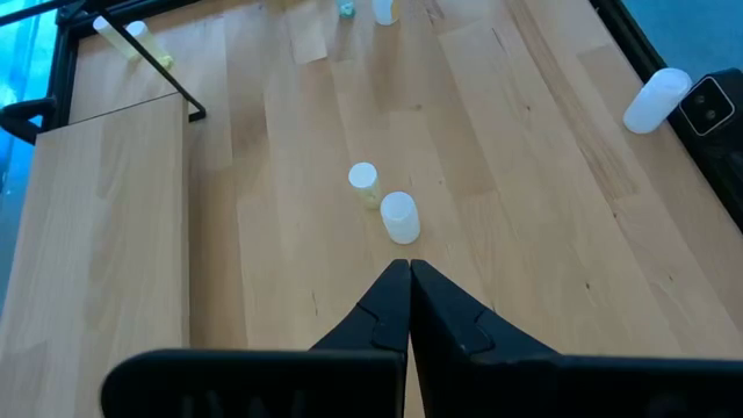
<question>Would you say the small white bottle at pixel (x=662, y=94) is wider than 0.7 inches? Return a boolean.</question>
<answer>true</answer>
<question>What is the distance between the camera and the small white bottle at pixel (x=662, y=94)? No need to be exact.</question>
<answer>13 inches</answer>
